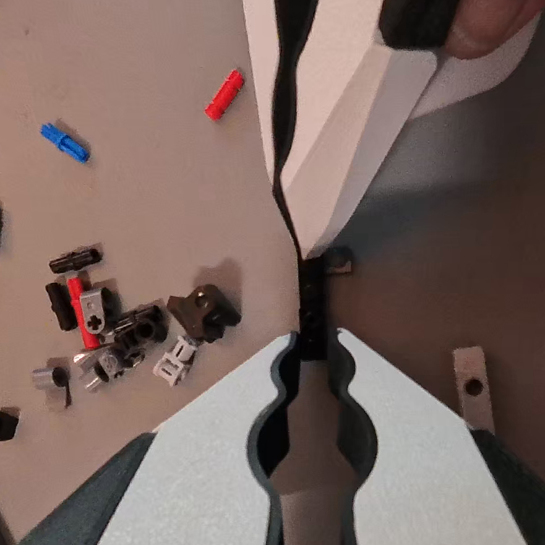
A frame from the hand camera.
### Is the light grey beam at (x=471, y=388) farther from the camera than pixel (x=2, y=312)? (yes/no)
No.

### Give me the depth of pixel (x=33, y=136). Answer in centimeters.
Measured from the camera, pixel (x=33, y=136) is 19.3 centimeters away.

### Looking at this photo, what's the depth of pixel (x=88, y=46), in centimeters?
Pixel (x=88, y=46) is at a depth of 19.3 centimeters.

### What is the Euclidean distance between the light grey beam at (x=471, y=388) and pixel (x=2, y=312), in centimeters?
The actual distance between the light grey beam at (x=471, y=388) and pixel (x=2, y=312) is close to 16.1 centimeters.

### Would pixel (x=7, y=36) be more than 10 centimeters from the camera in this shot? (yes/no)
Yes.

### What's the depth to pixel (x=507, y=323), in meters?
Relative to the camera, pixel (x=507, y=323) sits at a depth of 0.142 meters.

